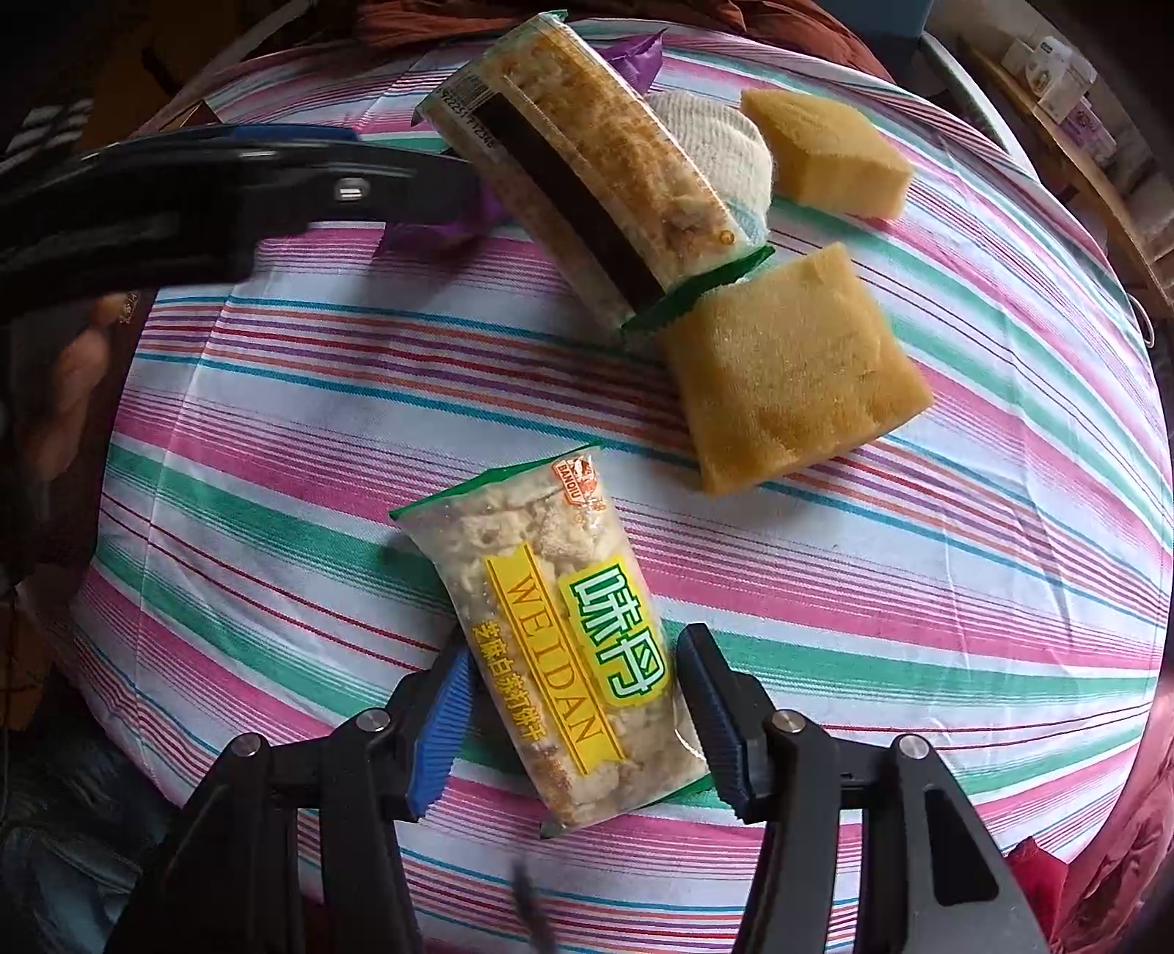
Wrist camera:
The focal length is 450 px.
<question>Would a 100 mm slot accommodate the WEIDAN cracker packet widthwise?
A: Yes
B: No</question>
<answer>A</answer>
